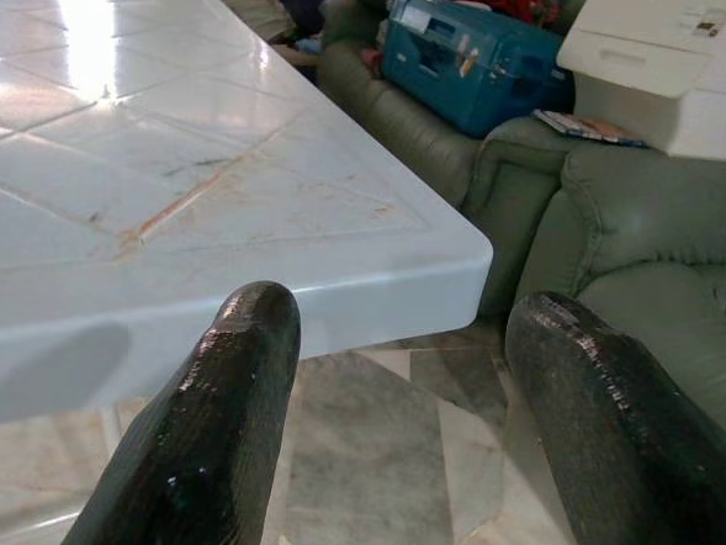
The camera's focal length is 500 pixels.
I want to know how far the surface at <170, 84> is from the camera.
Relative to the camera, the surface at <170, 84> sits at a depth of 16.4 inches.
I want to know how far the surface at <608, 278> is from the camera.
Relative to the camera, the surface at <608, 278> sits at a depth of 34.7 inches.
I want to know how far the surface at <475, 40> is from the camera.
Relative to the camera, the surface at <475, 40> sits at a depth of 48.1 inches.
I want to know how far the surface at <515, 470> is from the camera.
Relative to the camera, the surface at <515, 470> sits at a depth of 40.6 inches.
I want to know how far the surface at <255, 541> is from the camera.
Relative to the camera, the surface at <255, 541> sits at a depth of 2.8 inches.
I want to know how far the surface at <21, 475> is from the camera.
Relative to the camera, the surface at <21, 475> sits at a depth of 33.9 inches.
